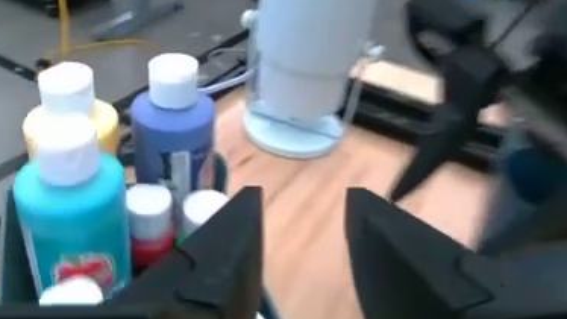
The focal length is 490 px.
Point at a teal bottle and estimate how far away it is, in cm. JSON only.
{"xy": [70, 183], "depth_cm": 21.9}
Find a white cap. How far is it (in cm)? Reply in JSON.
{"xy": [172, 67], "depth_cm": 27.7}
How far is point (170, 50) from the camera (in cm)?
255.4
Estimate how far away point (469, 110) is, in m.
0.252
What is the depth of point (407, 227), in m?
0.082
